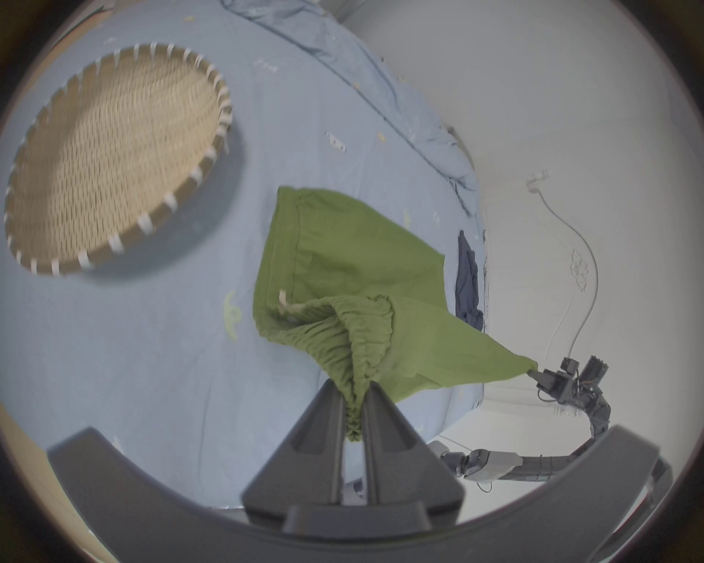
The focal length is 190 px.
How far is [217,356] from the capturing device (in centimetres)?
17.4

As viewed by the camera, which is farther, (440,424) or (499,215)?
(499,215)

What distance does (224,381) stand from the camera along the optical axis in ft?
0.571

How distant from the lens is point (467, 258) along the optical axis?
744 mm

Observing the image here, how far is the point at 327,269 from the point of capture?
257mm

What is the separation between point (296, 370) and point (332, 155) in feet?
1.185

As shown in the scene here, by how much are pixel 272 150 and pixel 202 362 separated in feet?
0.966

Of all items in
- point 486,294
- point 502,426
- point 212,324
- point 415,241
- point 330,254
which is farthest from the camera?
point 486,294

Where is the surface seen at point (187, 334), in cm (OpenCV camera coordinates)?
(-17.3, 5.5, 15.7)

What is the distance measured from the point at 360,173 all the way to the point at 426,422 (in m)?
0.658

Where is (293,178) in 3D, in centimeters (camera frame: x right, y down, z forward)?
(-8.7, -15.5, 25.7)

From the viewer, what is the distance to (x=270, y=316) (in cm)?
20.5

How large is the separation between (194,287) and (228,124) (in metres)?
0.172

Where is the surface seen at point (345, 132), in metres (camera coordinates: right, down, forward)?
(-0.013, -0.318, 0.341)

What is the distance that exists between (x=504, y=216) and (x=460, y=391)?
1107 mm

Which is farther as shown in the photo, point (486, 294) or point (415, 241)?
point (486, 294)

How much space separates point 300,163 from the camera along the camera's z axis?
266mm

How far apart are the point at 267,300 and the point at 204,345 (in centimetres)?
8.8

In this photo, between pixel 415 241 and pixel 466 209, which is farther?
pixel 466 209

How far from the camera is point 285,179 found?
0.248 metres

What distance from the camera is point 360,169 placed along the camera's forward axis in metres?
0.358

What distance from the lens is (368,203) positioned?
0.360 m

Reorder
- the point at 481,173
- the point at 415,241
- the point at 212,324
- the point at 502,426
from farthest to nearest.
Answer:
the point at 481,173 → the point at 502,426 → the point at 415,241 → the point at 212,324
